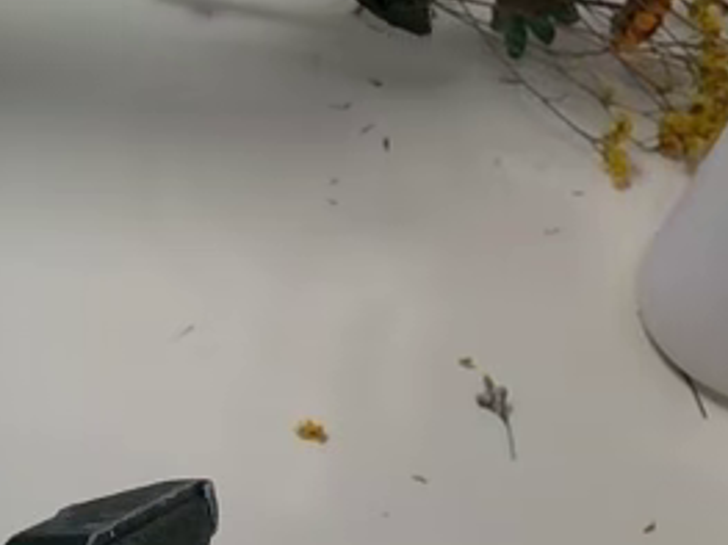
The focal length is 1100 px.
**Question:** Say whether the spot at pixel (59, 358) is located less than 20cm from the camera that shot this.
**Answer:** No

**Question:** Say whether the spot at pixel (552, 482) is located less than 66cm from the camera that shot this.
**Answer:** Yes

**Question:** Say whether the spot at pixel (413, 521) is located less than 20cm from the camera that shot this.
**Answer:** No

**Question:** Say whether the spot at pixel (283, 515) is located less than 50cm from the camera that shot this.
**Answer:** Yes

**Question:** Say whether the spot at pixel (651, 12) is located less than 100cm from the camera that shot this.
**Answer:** Yes

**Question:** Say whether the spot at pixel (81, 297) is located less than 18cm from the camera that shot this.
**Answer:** No

